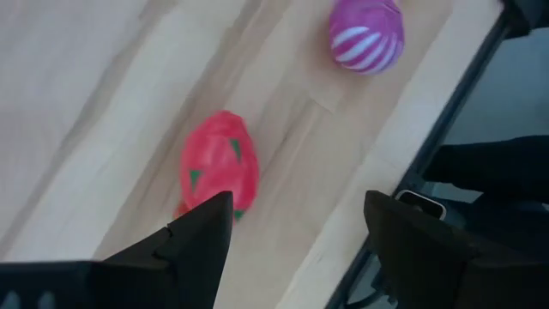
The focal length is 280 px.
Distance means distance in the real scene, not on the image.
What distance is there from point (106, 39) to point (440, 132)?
263 mm

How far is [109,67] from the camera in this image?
0.163 m

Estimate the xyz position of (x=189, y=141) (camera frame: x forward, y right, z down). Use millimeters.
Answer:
(155, -49, -9)

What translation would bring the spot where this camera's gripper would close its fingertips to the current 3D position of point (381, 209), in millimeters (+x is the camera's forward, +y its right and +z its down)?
(-17, 25, -2)

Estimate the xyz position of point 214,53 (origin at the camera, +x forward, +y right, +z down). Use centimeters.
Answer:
(17.9, -4.0, -6.7)

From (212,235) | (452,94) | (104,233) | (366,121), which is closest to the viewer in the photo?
(212,235)

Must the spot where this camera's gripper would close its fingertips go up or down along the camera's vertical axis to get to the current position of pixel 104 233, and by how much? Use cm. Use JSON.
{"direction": "down", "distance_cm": 3.1}

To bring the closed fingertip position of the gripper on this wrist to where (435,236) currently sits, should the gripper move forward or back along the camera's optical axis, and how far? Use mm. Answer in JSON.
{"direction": "back", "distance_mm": 41}

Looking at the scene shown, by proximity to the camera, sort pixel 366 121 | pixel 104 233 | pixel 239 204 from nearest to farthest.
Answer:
1. pixel 239 204
2. pixel 104 233
3. pixel 366 121

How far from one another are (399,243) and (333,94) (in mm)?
145

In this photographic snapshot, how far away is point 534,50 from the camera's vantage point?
0.261 meters

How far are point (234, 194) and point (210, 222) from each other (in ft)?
0.234

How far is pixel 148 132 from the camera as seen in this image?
176 millimetres

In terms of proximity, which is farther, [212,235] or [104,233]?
[104,233]

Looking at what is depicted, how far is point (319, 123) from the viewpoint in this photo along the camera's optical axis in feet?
0.684

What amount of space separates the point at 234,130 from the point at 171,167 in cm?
5.8

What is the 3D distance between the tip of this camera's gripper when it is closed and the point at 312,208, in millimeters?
113

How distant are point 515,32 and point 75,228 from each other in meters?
0.386

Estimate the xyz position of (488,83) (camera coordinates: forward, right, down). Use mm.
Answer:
(252, 195, -67)

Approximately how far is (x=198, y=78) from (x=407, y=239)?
0.152 metres

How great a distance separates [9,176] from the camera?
15.8cm

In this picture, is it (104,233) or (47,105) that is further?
(104,233)

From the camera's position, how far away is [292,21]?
0.624 feet

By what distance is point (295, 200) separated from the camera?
21.3 centimetres

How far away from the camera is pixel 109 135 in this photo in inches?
6.66

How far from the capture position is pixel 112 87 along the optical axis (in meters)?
0.166

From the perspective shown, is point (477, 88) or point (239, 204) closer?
point (239, 204)
